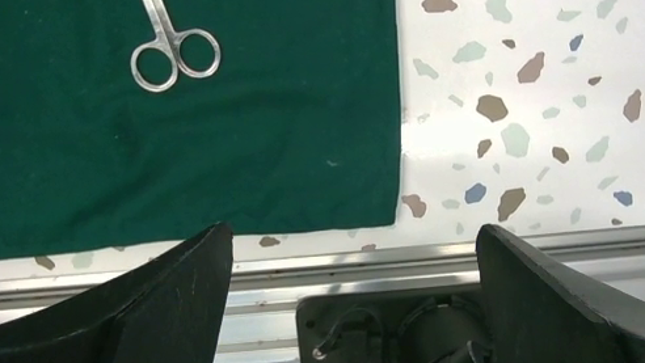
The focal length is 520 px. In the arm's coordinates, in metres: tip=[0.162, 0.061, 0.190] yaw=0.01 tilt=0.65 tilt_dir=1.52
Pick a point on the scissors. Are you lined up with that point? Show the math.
Scissors: at (169, 39)
Spot straight below the gripper: (343, 139)
Error right in the picture: about -0.101 m
Error up in the picture: about 0.061 m
Picture right, in the arm's axes = (cos(yaw), sin(yaw)) = (cos(0.01), sin(0.01)) = (1.000, 0.010)
Picture up, in the arm's axes = (-sin(yaw), cos(yaw)) = (-0.010, 1.000)
Move = error right * picture right + error up * picture up = -0.101 * (1.000, 0.010) + 0.061 * (-0.010, 1.000) = (-0.102, 0.060) m
New position = tip + move = (0.162, 0.061) + (-0.102, 0.060) = (0.060, 0.121) m
Distance to move = sqrt((-0.102)^2 + 0.060^2) = 0.118 m
Lined up (within 0.02 m)? 0.118 >= 0.02, so no
